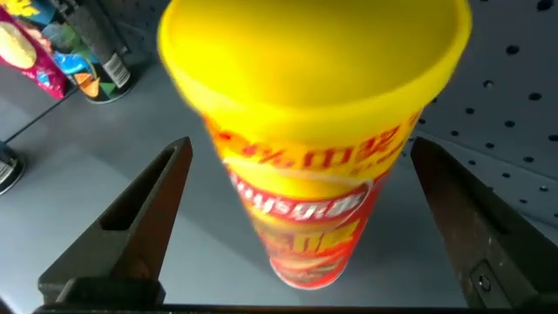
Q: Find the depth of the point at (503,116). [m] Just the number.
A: 0.196
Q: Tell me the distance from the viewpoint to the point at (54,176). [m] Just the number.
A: 0.305
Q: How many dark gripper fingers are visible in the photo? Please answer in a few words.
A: Two gripper fingers
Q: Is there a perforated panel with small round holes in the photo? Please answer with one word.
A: Yes
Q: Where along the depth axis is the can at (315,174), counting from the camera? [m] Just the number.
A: 0.069
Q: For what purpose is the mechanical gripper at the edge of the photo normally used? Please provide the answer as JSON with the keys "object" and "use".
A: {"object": "gripper", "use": "grasping and holding objects"}
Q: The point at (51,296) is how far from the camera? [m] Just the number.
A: 0.065
